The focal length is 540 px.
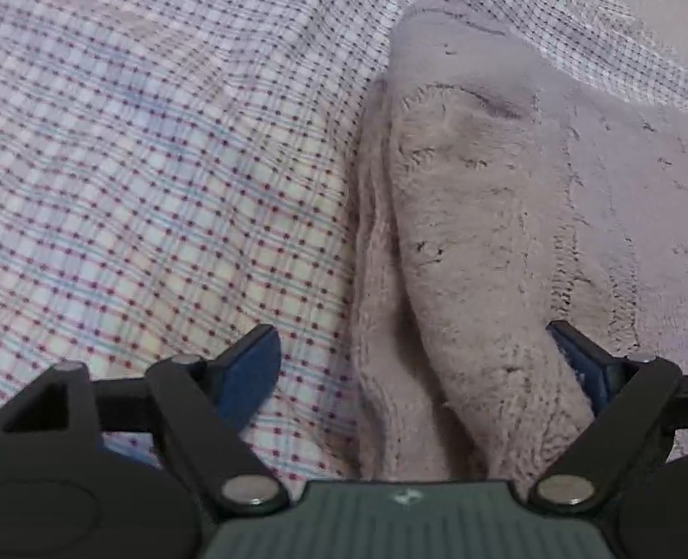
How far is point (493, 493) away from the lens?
6.3cm

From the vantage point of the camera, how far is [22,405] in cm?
8.3

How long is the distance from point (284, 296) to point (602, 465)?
0.118 meters

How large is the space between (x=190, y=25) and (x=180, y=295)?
0.129 meters

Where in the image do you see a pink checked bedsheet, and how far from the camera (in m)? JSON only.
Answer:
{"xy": [75, 119], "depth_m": 0.178}

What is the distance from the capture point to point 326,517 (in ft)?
0.198

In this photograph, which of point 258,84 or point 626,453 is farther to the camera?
point 258,84

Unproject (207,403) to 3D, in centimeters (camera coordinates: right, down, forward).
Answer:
(-2.3, 2.1, 8.8)

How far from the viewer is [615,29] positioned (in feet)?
1.146

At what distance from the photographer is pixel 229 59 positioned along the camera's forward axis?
20.9 centimetres

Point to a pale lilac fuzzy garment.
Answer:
(510, 207)

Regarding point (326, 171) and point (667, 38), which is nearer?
point (326, 171)

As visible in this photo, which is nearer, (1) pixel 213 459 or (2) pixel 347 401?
(1) pixel 213 459

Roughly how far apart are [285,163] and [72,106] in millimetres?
88

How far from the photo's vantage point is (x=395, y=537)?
57 millimetres

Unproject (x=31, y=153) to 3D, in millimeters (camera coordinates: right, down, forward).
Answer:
(-115, -41, 167)

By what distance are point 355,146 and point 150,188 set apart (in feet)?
0.258

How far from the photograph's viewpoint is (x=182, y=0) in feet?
0.714

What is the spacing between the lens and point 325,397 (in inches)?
6.09
